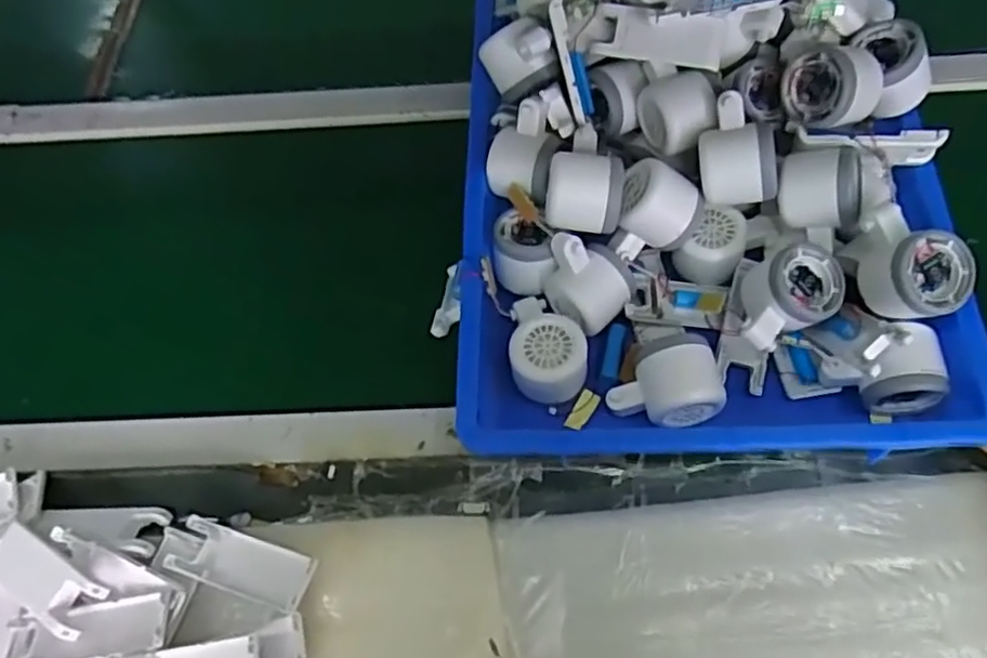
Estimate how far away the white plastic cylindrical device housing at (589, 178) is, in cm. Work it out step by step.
Edges: (588, 123), (588, 233)
Physical span ≈ 8.6 cm
Span in pixels = 233 − 123 = 110 px
Focal length ≈ 710 px
Depth = focal length × physical span ÷ span in pixels = 710 × 8.6 ÷ 110 = 55.5 cm
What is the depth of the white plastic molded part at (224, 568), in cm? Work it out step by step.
Edges: (159, 551), (302, 598)
Physical span ≈ 10.6 cm
Span in pixels = √((302 − 159)² + (598 − 551)²) = 151 px
Depth = focal length × physical span ÷ span in pixels = 710 × 10.6 ÷ 151 = 49.8 cm
